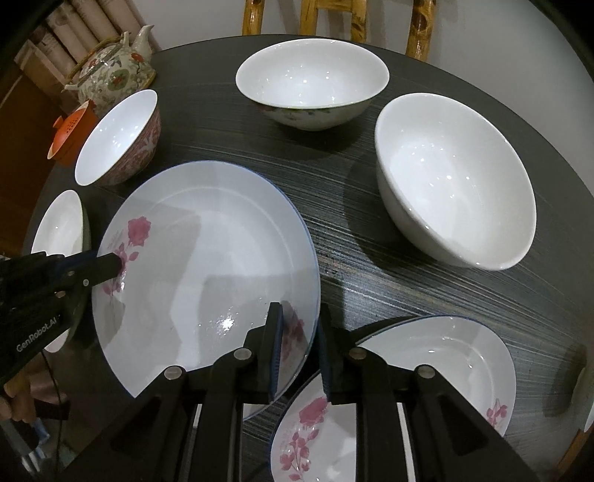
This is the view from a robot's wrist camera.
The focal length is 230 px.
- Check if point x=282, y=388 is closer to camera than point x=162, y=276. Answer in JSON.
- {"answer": true}
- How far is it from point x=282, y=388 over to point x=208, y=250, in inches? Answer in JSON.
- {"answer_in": 3.7}
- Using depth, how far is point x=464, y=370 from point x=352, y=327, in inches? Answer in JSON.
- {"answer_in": 3.4}
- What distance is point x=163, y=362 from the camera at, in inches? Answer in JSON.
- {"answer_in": 4.9}
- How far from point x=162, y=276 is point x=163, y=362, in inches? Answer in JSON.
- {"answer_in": 2.4}
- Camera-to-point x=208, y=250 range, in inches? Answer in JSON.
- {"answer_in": 5.5}
